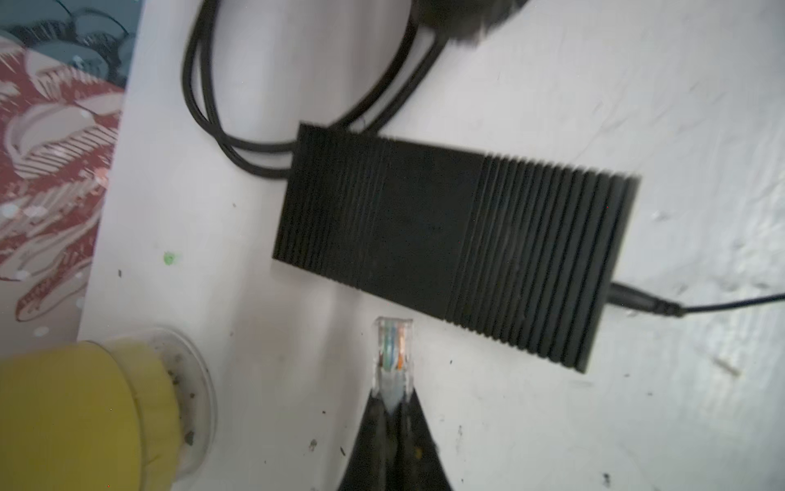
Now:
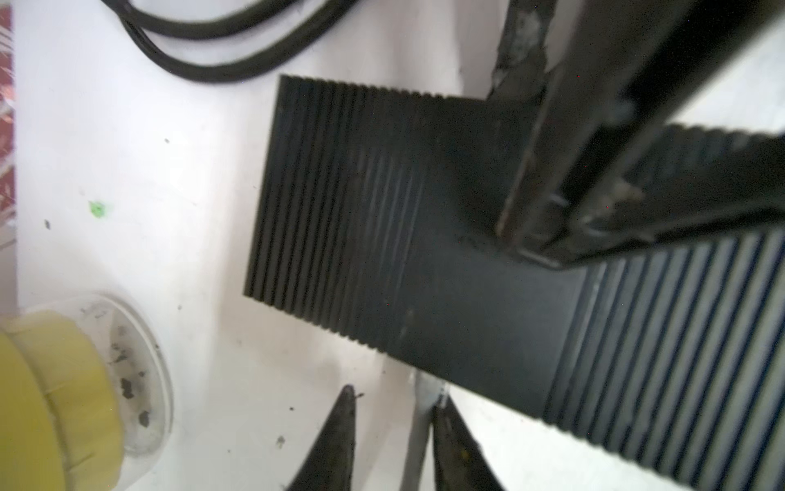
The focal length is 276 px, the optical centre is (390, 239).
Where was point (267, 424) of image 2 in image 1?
[300, 431]
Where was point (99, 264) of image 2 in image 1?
[163, 303]
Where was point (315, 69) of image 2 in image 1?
hidden
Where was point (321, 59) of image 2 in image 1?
hidden
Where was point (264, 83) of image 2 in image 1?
hidden
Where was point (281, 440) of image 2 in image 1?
[313, 443]
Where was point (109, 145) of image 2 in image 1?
[185, 210]
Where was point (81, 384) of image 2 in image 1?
[155, 394]
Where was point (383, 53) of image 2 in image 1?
hidden
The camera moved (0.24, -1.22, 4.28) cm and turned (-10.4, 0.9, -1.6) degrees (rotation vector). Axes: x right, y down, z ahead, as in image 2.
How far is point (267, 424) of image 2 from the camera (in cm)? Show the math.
Match in image 1: (300, 431)
Lens distortion: small, but non-square pixels can throw off triangulation
Estimated depth ~ 13.7 cm
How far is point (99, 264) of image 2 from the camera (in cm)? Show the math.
Match in image 1: (163, 303)
Lens distortion: small
Corrected for the turn = (163, 303) rotated by (10.4, -0.9, 1.6) degrees = (160, 246)
Shift in x = 160 - 99 = 61 px
Pixels from centre = 160 - 390 = -230 px
Depth = (focal length * move right - pixels from centre * move ahead) / shift = (276 * 0.24 - (-230) * 4.28) / 61 = (66.24 - (-984.4)) / 61 = 1050.64 / 61 = 17.2 cm
